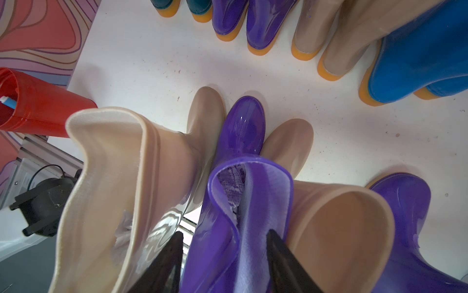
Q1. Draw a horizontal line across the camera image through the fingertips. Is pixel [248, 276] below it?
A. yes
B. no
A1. A

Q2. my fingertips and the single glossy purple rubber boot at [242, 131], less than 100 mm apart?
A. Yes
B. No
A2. B

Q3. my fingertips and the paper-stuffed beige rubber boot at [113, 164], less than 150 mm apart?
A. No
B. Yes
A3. B

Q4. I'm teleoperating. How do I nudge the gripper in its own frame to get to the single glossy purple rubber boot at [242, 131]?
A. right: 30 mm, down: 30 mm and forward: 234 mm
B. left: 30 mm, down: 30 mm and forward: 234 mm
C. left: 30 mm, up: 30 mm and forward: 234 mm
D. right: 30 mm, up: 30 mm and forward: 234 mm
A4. A

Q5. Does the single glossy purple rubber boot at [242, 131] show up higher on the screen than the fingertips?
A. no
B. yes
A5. B

